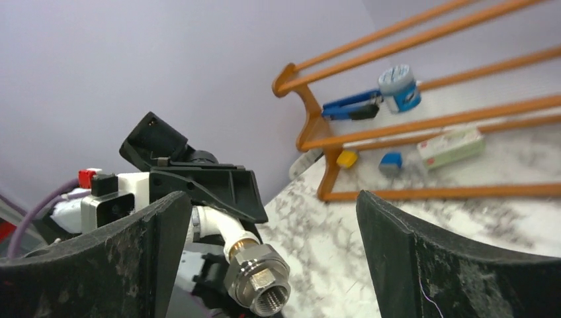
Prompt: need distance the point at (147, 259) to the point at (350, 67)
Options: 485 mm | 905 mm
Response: 485 mm

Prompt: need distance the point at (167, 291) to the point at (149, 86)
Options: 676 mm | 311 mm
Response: 676 mm

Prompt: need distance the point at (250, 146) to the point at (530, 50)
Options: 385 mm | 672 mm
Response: 672 mm

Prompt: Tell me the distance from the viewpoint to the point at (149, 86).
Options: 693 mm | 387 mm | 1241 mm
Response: 693 mm

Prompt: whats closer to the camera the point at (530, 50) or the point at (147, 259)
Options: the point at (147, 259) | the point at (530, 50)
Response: the point at (147, 259)

